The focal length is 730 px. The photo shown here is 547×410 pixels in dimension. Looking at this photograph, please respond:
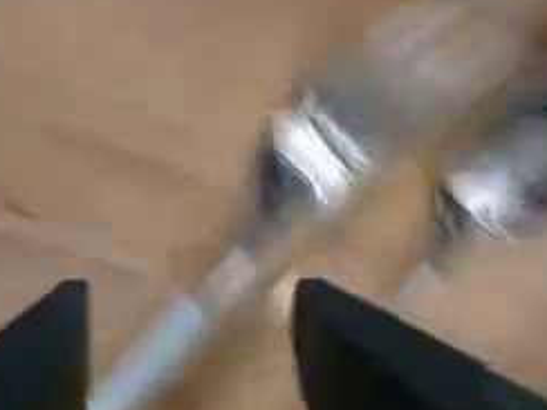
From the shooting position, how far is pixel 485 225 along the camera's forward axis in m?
0.20

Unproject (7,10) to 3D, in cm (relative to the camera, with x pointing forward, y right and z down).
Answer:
(14.0, -5.3, -3.9)

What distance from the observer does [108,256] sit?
0.16 meters

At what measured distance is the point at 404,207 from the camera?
0.19 meters

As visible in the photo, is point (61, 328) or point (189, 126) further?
point (189, 126)

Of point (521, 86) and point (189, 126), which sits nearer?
point (189, 126)

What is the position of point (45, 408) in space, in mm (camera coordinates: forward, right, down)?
(71, -23, 21)

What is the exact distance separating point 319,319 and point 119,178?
77 mm

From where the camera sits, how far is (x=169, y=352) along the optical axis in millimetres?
175

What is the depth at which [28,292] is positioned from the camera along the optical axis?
15.7 cm

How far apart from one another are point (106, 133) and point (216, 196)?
30 mm

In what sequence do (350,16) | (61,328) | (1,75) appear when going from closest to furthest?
(61,328) < (1,75) < (350,16)

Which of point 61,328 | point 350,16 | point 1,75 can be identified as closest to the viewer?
point 61,328

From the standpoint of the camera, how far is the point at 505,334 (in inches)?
8.49

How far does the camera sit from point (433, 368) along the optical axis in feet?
0.26

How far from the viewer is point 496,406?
72 mm

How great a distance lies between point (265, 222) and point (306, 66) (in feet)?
0.12

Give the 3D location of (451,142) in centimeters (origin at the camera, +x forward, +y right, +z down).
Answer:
(19.2, 4.3, -1.6)

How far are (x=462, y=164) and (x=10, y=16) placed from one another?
11.7 cm

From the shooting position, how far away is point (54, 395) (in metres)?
0.07

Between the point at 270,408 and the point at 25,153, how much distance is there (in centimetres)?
9.1

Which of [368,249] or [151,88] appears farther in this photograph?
[368,249]
